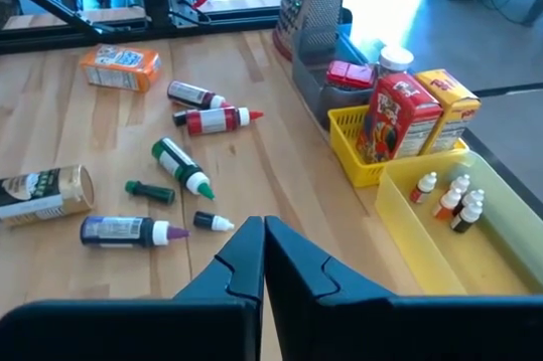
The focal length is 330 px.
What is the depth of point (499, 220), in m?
0.372
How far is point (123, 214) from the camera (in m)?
0.415
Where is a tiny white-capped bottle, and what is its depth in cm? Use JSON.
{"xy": [424, 188], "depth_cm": 40.3}
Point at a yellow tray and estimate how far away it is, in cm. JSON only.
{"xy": [498, 259], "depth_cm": 36.8}
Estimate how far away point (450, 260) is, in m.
0.371
